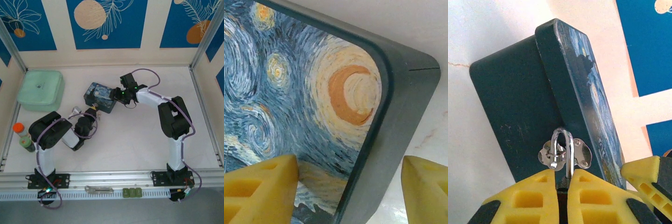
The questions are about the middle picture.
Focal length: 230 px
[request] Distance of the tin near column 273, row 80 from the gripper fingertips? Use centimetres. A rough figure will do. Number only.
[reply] 5
